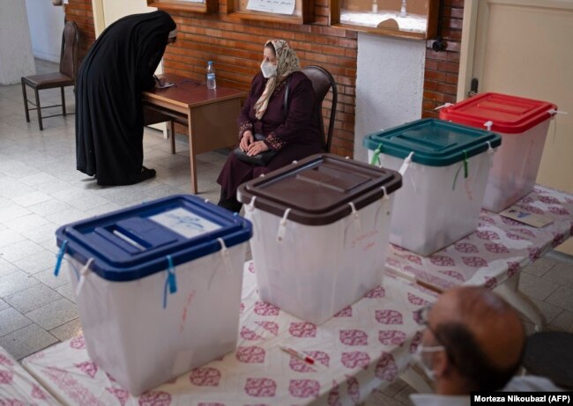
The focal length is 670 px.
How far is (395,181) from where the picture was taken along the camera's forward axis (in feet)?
6.86

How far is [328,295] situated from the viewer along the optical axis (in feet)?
6.59

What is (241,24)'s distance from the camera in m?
5.35

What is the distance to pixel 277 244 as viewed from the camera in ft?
6.48

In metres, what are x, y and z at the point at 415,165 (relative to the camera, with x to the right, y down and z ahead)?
(0.44, -0.13, 2.28)

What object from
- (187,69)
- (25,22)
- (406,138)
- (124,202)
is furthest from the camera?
(25,22)

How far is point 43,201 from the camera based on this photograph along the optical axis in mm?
4992

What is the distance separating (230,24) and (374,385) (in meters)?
4.11

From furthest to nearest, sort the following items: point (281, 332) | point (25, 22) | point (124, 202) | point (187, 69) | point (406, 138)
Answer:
point (25, 22) > point (187, 69) > point (124, 202) > point (406, 138) > point (281, 332)

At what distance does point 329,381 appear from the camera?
5.87ft

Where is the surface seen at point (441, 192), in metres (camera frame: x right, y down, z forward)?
(0.54, -0.04, 2.32)

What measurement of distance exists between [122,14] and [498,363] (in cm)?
596

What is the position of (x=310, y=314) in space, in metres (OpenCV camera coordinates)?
(0.07, 0.34, 2.03)

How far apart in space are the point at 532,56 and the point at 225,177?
6.46 feet

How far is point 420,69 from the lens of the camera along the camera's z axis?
434 cm

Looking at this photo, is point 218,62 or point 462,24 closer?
point 462,24

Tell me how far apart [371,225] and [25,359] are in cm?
108

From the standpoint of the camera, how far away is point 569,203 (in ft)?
9.66

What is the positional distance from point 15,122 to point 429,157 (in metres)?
5.83

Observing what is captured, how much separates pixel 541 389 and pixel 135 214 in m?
1.15

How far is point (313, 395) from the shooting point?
1.74 m

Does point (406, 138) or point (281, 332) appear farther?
point (406, 138)

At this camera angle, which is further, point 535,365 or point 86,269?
point 535,365
